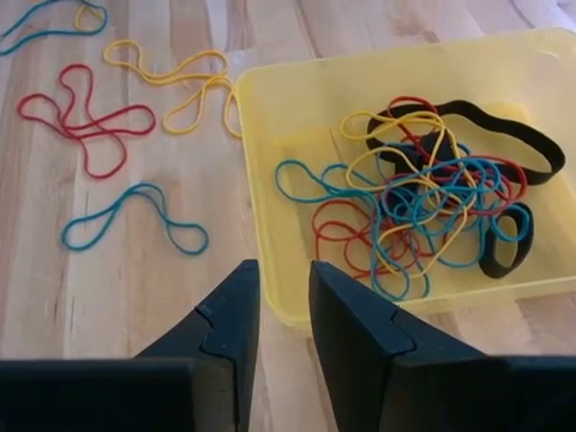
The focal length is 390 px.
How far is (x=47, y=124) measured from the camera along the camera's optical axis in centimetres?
34.1

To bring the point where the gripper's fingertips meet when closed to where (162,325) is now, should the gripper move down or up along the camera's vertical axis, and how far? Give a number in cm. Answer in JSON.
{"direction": "down", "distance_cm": 5.8}

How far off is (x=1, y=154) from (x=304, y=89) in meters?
0.27

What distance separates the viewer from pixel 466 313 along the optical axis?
10.63 inches

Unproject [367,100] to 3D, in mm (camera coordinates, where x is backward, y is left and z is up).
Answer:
(-328, -65, 95)

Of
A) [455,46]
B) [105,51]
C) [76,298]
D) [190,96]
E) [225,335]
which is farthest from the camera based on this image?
[105,51]

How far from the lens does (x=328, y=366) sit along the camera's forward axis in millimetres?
91

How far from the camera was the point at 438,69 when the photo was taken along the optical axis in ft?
1.03

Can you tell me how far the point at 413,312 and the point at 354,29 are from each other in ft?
0.94

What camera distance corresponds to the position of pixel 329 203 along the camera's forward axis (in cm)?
30.4

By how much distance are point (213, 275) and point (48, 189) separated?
0.536 feet

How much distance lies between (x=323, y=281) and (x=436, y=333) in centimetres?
2.9

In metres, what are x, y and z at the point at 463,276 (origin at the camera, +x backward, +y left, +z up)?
(-0.280, -0.120, -0.042)

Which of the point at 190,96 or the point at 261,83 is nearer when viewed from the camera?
the point at 261,83

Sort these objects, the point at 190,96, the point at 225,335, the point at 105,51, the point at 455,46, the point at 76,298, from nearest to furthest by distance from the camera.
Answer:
the point at 225,335, the point at 76,298, the point at 455,46, the point at 190,96, the point at 105,51

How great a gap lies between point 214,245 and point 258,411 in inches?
4.60

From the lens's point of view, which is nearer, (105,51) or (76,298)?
(76,298)

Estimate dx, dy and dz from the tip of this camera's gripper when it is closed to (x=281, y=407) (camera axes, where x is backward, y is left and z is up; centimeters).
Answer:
(-13.2, 0.5, -10.0)

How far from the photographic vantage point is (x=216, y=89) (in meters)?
0.36

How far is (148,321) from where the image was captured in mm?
264

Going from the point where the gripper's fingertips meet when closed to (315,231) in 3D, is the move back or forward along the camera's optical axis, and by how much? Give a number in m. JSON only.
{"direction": "forward", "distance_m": 0.184}

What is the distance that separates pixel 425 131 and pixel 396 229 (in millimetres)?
95

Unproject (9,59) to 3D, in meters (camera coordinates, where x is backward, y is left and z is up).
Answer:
(-0.381, 0.292, 0.164)

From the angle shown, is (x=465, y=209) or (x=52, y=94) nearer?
(x=465, y=209)

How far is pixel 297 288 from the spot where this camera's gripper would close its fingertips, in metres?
0.17

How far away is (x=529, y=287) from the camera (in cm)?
24.9

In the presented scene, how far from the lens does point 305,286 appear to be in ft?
0.91
